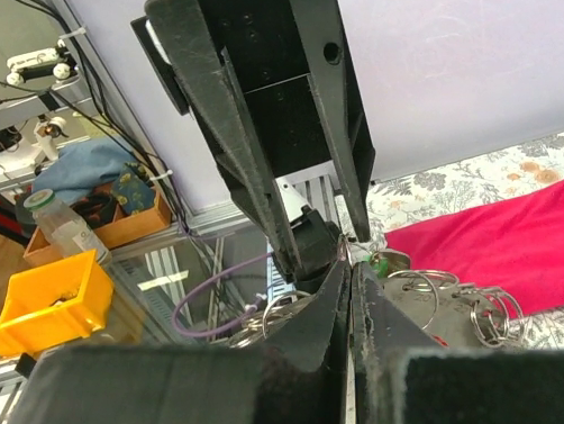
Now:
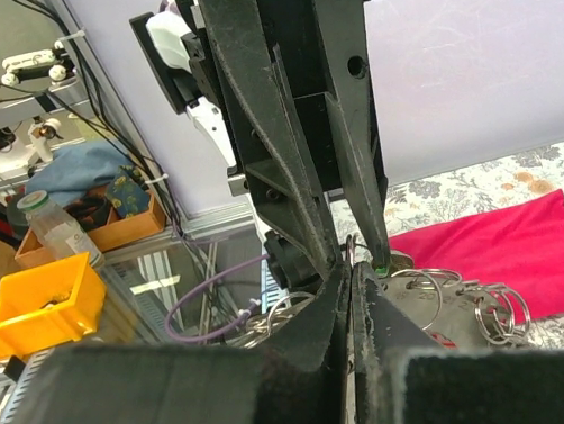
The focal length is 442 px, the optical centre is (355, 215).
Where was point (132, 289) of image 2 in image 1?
[139, 285]
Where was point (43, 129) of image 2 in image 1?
[48, 128]
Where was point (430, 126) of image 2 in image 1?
[435, 117]
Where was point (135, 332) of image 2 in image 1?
[144, 328]
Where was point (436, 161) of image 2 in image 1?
[441, 152]
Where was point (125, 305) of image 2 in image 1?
[133, 301]
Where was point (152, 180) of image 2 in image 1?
[156, 177]
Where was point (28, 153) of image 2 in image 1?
[34, 152]
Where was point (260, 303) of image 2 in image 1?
[266, 297]
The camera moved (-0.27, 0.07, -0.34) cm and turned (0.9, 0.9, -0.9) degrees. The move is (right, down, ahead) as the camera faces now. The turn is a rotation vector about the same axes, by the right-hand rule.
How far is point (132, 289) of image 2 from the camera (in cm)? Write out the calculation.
In image 1: (139, 285)
Lens distortion: small
With the camera's turn undone = (139, 285) rotated by (-0.9, -0.9, 0.9) degrees = (129, 289)
Shift in x = 129 − 132 = -3 px, too small to triangulate
Depth ≈ 75.4 cm
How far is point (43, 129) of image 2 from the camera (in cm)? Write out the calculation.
In image 1: (48, 128)
Lens distortion: small
With the camera's turn undone = (48, 128) rotated by (-0.9, -0.9, 0.9) degrees = (40, 129)
Shift in x = 40 − 43 = -3 px, too small to triangulate
Depth ≈ 117.0 cm
